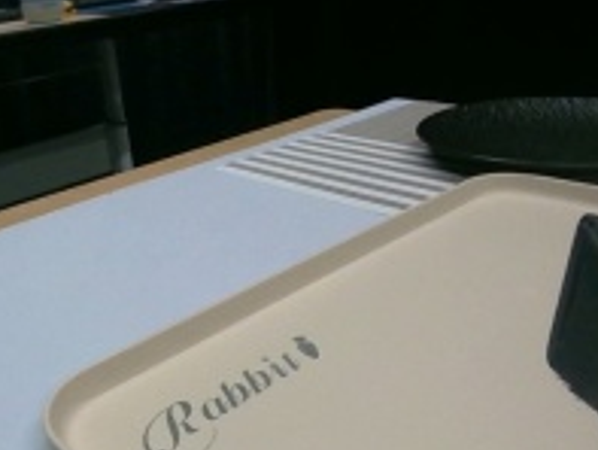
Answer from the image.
Q: how far apart the surface at (104, 390) and the surface at (517, 253)
Give it in cm.
A: around 25 cm
Q: Estimate the real-world distance between the surface at (153, 83) and the surface at (116, 147). Give it in cm.
A: around 42 cm
Q: In terms of distance to the camera, which is greater: the surface at (323, 375) or the surface at (153, 83)?
A: the surface at (153, 83)
Q: Range to the surface at (517, 253) (cm)?
A: around 41 cm
Q: The surface at (68, 95) or the surface at (104, 390): which one is nearer the camera?
A: the surface at (104, 390)
Q: So how far away from us is the surface at (347, 393) in this picture (cm)?
A: around 28 cm
